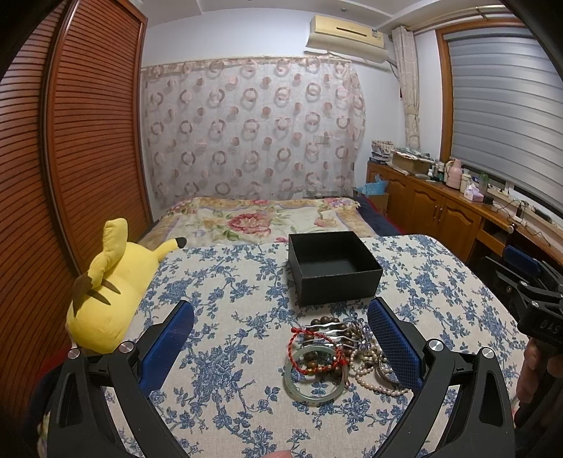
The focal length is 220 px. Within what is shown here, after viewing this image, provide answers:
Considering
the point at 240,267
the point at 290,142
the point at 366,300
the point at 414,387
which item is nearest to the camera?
the point at 414,387

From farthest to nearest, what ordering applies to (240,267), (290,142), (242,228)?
(290,142), (242,228), (240,267)

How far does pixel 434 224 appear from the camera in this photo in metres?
1.34

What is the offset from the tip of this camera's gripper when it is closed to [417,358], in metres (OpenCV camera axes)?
(0.051, 0.009, -0.071)

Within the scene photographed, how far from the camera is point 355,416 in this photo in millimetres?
162

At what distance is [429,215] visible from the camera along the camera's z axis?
1389 millimetres

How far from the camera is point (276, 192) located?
2256 mm

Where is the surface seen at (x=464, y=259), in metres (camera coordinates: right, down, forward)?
(1.229, 0.129, 1.057)

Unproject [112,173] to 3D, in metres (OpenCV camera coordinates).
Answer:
(-0.824, -0.322, 0.784)

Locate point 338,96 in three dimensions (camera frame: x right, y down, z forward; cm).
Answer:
(59.2, -148.0, 182.6)

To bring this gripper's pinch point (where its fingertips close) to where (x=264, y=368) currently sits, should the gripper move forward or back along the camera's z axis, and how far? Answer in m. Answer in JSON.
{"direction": "forward", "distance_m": 0.093}

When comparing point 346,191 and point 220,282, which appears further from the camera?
point 346,191

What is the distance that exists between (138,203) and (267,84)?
5.319 feet

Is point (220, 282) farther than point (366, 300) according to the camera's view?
Yes

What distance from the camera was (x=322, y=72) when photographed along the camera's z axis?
66.86 inches

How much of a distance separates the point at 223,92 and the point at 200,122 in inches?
15.08

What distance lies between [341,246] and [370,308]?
31.5 cm

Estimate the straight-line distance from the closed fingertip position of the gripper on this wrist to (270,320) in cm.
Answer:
18.0

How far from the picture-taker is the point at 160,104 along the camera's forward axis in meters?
1.61

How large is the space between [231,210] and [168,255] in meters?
1.02

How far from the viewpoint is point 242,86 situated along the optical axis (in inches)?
66.88

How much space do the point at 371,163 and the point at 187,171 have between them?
198.6 cm

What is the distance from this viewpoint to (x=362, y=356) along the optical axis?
229mm

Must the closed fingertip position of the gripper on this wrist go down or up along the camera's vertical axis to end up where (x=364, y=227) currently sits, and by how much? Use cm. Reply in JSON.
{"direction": "up", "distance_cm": 10.5}

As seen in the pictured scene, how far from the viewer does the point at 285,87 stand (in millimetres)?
1756

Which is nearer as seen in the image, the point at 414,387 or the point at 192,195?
the point at 414,387

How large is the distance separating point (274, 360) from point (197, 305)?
152mm
